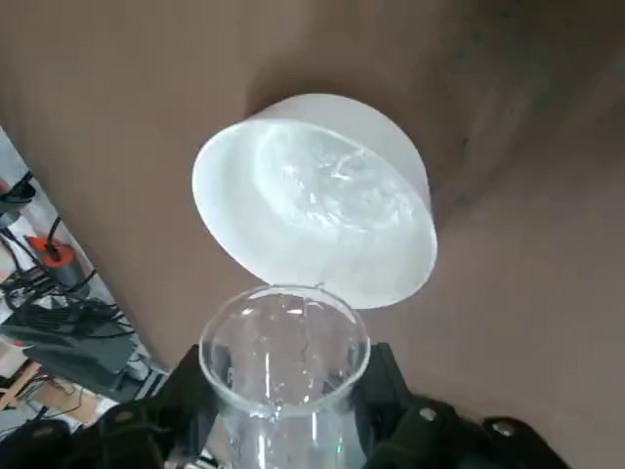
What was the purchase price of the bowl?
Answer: The price of the bowl cannot be determined from the photo.
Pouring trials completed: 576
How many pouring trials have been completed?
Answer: A total of 576 pouring trials have been completed.
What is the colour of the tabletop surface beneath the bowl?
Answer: Brown.
is point (x=186, y=237) behind point (x=190, y=99) depth-wise
Answer: yes
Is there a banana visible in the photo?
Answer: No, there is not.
Estimate the camera's range to the white bowl at (x=322, y=194). No need to be exact. Reply in plain English.
Answer: Approximately 202 millimetres.
